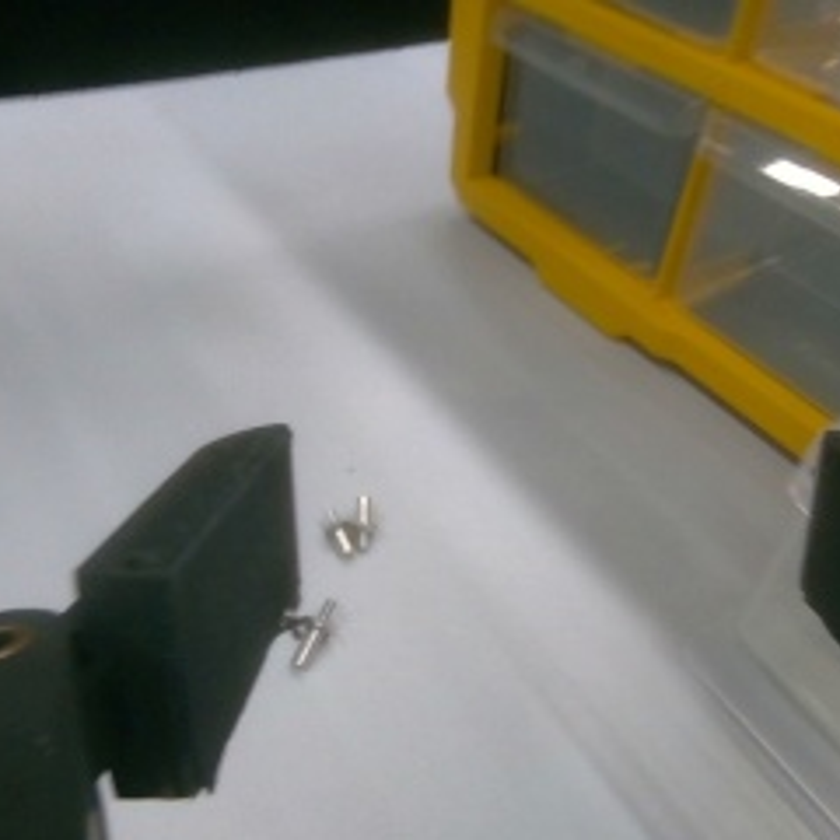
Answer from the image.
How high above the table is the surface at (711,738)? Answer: around 0 mm
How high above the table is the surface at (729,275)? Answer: around 48 mm
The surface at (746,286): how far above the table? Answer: around 47 mm
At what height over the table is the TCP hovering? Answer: around 120 mm
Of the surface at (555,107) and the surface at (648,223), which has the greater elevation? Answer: the surface at (555,107)
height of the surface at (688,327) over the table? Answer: around 23 mm
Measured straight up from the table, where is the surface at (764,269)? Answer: around 57 mm
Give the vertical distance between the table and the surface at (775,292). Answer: around 51 mm
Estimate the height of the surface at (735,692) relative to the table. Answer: around 0 mm
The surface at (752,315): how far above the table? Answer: around 38 mm
